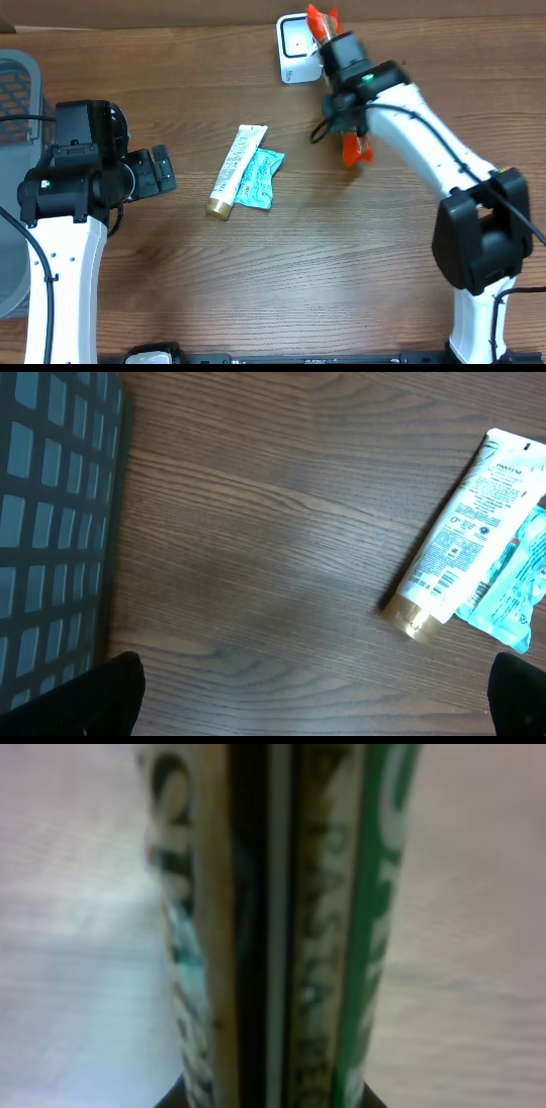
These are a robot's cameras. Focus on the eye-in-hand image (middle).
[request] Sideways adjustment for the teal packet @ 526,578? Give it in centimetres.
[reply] right 18.7 centimeters
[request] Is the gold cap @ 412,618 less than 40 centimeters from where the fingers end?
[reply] yes
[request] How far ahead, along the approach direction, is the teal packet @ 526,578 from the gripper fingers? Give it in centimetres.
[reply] about 17.5 centimeters
